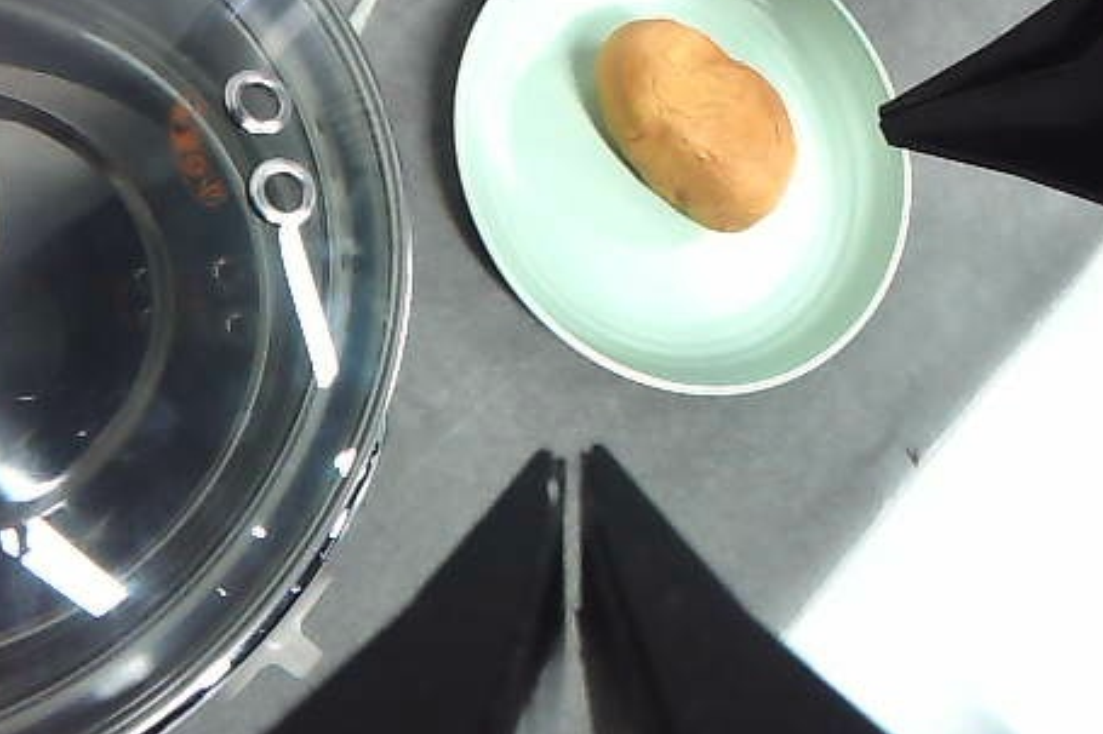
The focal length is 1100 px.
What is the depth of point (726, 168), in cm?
42.7
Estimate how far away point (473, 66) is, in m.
0.433
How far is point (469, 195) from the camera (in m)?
0.415
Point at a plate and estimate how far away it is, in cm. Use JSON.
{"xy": [682, 306], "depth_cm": 45.2}
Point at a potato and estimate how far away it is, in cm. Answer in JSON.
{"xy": [692, 117], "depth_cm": 42.3}
